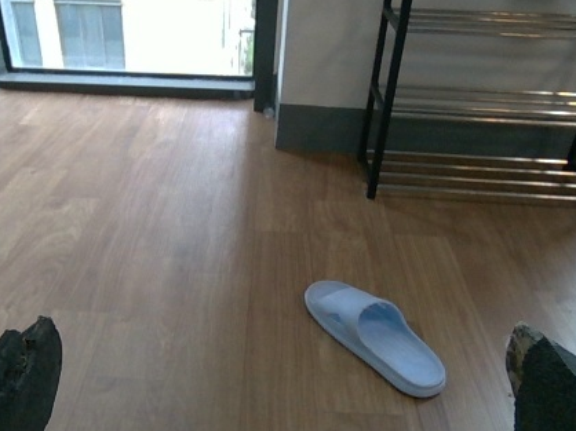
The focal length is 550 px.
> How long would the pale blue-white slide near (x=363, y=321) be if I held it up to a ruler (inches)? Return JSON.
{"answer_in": 9}
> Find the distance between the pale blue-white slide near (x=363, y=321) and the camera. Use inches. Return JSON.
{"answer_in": 31}
